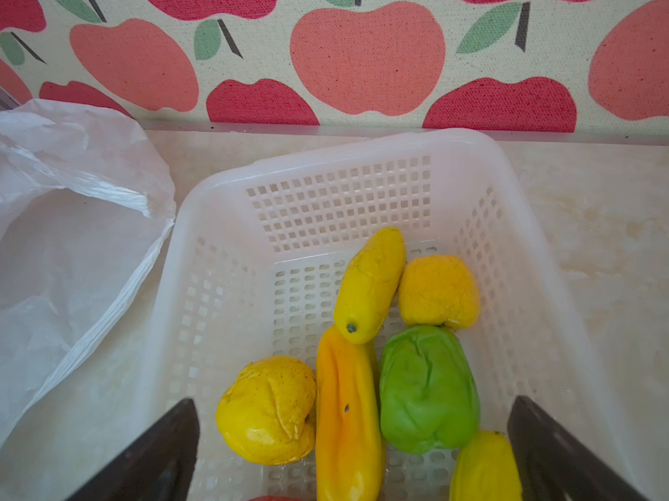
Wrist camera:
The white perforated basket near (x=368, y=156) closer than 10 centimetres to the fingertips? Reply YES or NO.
NO.
